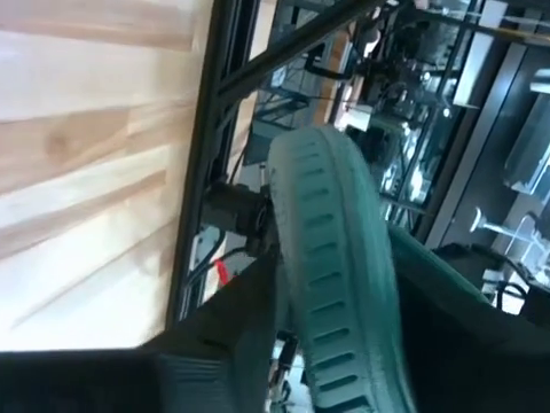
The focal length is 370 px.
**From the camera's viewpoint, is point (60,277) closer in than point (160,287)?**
yep

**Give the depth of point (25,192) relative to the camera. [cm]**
approximately 23.5 centimetres

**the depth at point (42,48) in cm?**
approximately 21.4 centimetres

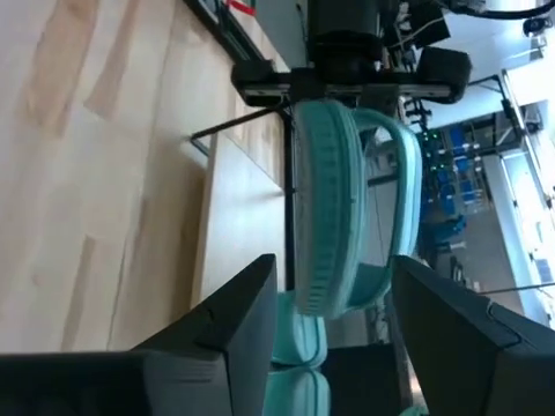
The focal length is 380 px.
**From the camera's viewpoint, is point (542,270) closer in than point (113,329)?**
nope

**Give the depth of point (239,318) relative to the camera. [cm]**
approximately 7.0 centimetres

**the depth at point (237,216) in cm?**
approximately 51.1 centimetres

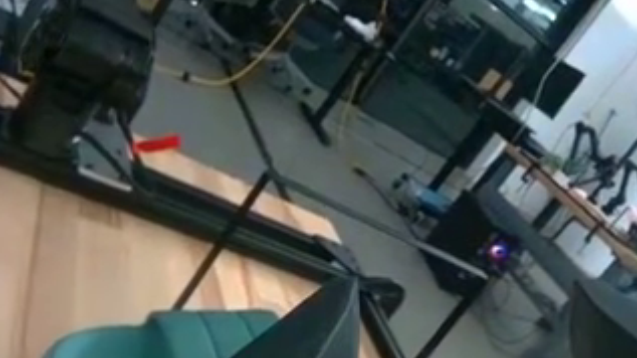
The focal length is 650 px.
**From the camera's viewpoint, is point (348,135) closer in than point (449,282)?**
nope

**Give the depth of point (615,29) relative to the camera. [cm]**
approximately 468.6 centimetres

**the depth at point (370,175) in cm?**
approximately 489.5 centimetres

